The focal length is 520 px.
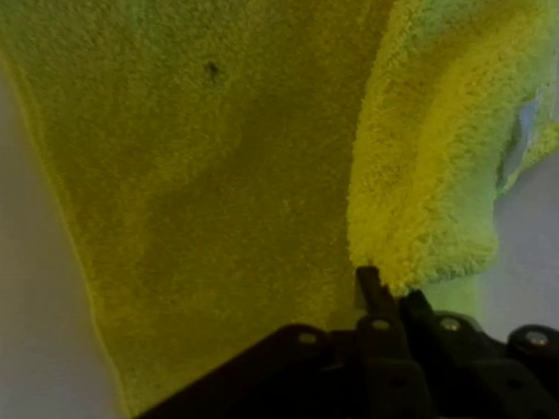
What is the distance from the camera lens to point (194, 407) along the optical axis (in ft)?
0.31

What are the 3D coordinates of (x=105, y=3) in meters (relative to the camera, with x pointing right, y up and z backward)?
(-0.064, 0.076, -0.199)

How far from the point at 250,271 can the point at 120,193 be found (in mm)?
66

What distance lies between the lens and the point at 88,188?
224mm

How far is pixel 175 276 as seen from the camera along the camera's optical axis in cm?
23.9

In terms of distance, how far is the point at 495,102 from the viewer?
0.514 ft

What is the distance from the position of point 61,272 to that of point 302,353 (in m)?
0.16

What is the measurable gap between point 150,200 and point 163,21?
72 millimetres

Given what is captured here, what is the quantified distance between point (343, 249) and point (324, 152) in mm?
46

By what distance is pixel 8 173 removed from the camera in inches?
8.81

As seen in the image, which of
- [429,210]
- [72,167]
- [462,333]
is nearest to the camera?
[462,333]

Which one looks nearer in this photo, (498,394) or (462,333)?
(498,394)

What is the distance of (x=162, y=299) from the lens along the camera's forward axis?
242 millimetres

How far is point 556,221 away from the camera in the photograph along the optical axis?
23.4cm

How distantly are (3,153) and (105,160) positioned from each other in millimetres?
42

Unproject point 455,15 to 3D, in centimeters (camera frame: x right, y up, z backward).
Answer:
(5.5, 6.0, -16.4)

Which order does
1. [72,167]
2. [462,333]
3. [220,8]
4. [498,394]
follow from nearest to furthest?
[498,394], [462,333], [220,8], [72,167]

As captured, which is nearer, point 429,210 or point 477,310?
point 429,210

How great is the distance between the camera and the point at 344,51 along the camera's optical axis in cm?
20.6

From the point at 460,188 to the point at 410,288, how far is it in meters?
0.03

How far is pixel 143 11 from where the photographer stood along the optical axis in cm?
20.0

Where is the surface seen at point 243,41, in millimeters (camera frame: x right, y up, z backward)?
(-14, 64, -203)
